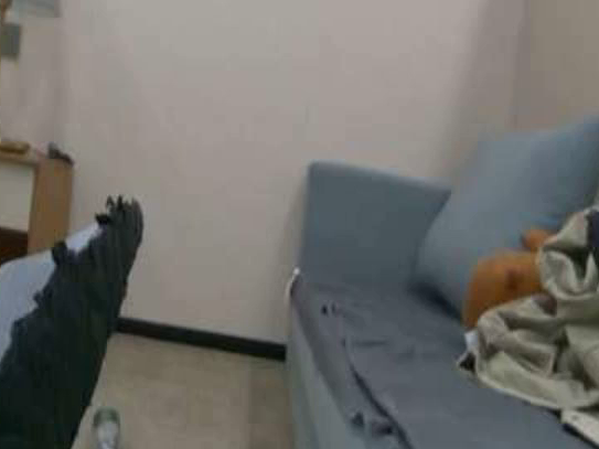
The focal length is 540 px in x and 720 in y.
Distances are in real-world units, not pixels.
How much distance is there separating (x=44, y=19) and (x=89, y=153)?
1.269 ft

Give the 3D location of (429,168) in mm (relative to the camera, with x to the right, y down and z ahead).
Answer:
(508, -163, 2073)

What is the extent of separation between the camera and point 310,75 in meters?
2.022

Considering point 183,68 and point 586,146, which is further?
point 183,68

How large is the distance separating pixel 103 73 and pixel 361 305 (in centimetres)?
121.2

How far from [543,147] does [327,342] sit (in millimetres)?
758

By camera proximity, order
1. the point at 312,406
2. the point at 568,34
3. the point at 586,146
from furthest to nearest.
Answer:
1. the point at 568,34
2. the point at 586,146
3. the point at 312,406

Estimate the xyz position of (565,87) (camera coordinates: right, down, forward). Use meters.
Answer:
(0.874, -0.337, 1.726)

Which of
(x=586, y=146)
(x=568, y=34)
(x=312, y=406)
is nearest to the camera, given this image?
(x=312, y=406)

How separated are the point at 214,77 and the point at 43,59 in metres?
0.601

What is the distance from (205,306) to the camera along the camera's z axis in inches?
79.34

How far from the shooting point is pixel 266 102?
6.598 feet

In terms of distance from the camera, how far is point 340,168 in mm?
1899

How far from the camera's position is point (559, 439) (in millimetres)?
697

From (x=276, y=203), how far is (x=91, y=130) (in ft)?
2.281

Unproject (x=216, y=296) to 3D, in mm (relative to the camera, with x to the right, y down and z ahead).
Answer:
(-307, 202, 2019)

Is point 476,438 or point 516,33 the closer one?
point 476,438

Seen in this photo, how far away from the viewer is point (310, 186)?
1.899 m

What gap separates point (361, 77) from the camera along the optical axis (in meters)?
2.037

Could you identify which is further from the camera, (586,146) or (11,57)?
(11,57)

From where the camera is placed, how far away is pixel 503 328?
95.3cm

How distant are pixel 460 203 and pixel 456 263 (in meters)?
0.206

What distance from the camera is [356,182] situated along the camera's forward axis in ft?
6.206
